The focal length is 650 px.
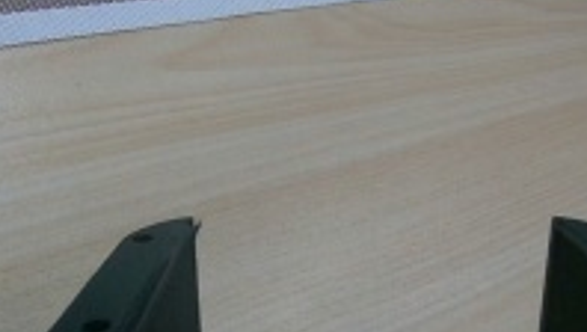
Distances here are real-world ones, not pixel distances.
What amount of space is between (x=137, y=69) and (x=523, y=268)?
12.6 centimetres

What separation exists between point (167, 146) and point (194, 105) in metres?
0.020

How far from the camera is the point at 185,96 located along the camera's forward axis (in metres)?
0.193

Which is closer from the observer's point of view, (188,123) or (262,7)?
(188,123)

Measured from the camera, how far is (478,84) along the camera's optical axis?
0.239 m

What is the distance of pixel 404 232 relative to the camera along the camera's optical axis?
0.580 ft

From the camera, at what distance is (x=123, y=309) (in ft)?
0.241

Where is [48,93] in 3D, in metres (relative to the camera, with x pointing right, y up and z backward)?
(-0.066, 0.019, -0.180)

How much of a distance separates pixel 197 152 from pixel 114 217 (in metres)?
0.032

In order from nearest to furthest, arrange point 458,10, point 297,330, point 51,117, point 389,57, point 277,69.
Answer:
point 297,330, point 51,117, point 277,69, point 389,57, point 458,10

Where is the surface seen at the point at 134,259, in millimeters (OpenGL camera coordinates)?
(-21, -13, -87)

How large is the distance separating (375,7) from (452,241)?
115 mm

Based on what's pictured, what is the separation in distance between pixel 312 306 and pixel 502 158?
3.75 inches

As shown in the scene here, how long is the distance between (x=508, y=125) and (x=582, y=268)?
14.7 centimetres

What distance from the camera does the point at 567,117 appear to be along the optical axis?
24.0cm

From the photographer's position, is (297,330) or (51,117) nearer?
(297,330)

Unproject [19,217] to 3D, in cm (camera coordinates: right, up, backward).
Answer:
(-6.3, -1.2, -15.0)

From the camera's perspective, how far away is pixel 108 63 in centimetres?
19.5

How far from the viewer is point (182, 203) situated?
0.165m

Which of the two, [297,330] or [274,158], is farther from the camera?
[274,158]

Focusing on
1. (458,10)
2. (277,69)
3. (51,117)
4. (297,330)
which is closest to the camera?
(297,330)

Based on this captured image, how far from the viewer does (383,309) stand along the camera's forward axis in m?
0.157

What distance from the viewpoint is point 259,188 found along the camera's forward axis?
0.175m
